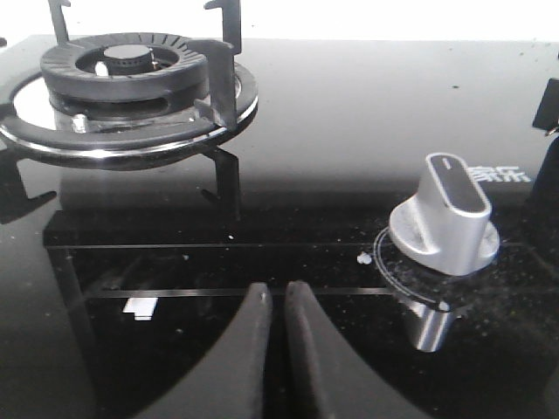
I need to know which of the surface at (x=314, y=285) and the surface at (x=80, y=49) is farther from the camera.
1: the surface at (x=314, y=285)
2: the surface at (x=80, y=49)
2: the surface at (x=80, y=49)
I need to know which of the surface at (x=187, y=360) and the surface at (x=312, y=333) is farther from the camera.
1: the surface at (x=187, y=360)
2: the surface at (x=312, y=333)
1: the surface at (x=187, y=360)
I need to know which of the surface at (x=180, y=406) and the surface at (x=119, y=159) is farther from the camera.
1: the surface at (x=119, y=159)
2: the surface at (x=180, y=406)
1: the surface at (x=119, y=159)
